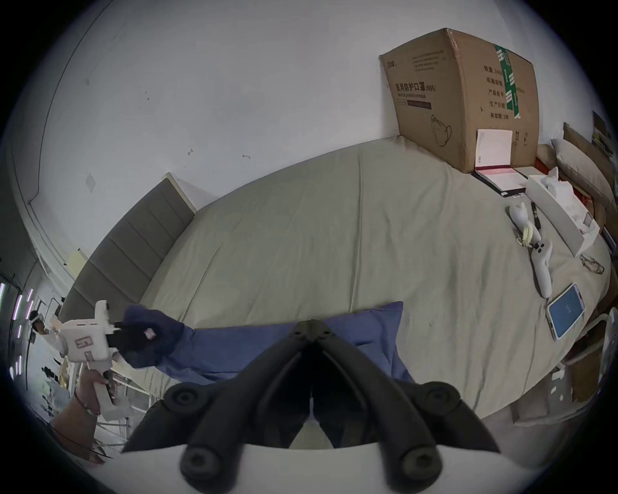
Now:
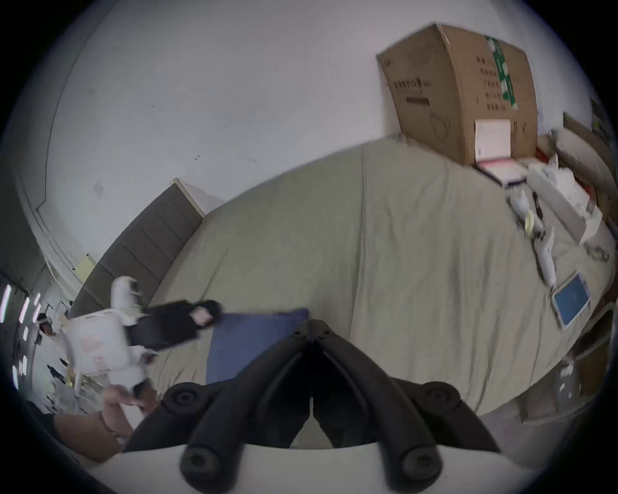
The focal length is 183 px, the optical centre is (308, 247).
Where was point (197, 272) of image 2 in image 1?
[187, 271]
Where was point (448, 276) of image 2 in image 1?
[445, 286]
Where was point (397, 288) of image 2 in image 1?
[393, 297]
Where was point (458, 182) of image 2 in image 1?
[456, 189]
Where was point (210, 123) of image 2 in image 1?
[205, 117]
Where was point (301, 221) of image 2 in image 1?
[296, 222]
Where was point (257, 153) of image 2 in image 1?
[253, 150]
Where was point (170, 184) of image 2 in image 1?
[162, 178]
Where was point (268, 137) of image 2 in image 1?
[265, 133]
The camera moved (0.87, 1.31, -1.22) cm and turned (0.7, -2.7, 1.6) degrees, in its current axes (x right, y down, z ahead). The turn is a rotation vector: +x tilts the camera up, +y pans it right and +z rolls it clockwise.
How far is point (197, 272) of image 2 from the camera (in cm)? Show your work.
Same point in image 1: (187, 271)
Lens distortion: too large to triangulate
Estimated depth ≈ 64.0 cm
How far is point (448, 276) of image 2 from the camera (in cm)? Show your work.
Same point in image 1: (445, 286)
Lens distortion: too large to triangulate
Estimated depth ≈ 25.8 cm
